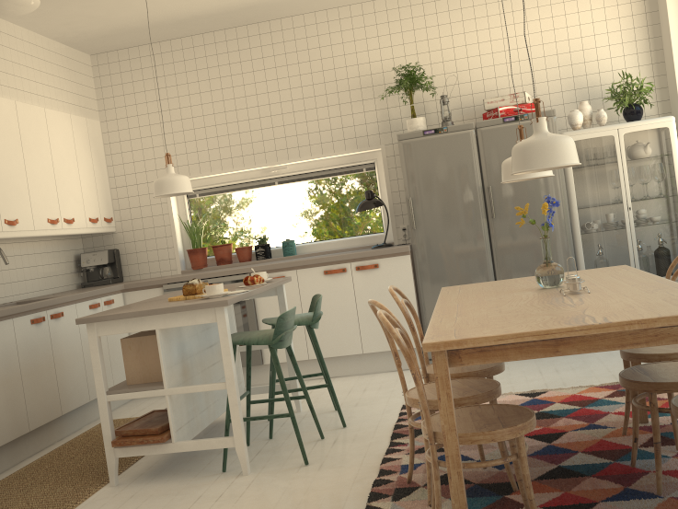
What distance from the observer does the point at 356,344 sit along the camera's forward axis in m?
6.16

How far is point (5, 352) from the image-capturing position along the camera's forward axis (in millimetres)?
4739

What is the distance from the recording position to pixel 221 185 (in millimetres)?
7004

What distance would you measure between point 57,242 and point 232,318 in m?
2.22

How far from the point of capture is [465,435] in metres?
2.62

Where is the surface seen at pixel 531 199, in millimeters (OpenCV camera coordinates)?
(1387, -398, 5940)

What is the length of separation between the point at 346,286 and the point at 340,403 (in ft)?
3.67

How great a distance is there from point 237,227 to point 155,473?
3128mm

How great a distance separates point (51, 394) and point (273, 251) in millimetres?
2366

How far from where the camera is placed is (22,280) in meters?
6.03

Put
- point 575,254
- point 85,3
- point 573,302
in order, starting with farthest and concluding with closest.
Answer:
point 575,254 → point 85,3 → point 573,302

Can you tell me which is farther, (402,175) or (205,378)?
(402,175)

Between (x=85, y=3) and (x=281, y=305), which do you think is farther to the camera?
(x=85, y=3)

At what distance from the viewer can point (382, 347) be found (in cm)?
613

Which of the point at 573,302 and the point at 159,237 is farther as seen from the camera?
the point at 159,237

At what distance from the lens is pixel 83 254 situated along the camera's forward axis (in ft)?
22.4

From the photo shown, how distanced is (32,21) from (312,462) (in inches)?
151

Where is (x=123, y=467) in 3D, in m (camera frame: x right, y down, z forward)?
(-1.17, 1.15, 4.38)

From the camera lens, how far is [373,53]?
21.6 ft

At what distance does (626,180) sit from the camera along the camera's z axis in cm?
589

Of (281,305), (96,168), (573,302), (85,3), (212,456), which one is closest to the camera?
(573,302)

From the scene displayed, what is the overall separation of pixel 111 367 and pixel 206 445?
2.34 meters

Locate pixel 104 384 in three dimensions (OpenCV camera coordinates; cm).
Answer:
(-117, 65, 404)
